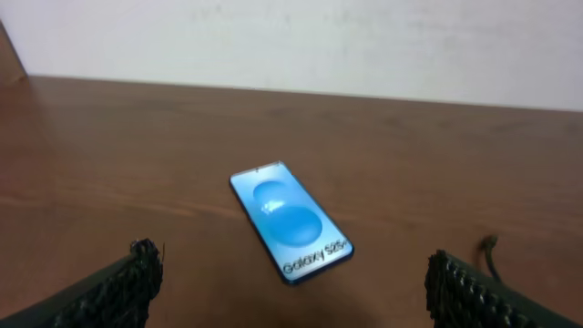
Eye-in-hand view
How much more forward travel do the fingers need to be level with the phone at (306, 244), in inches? 5.9
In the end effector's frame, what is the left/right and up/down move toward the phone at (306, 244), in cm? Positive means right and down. +1.3, +12.1
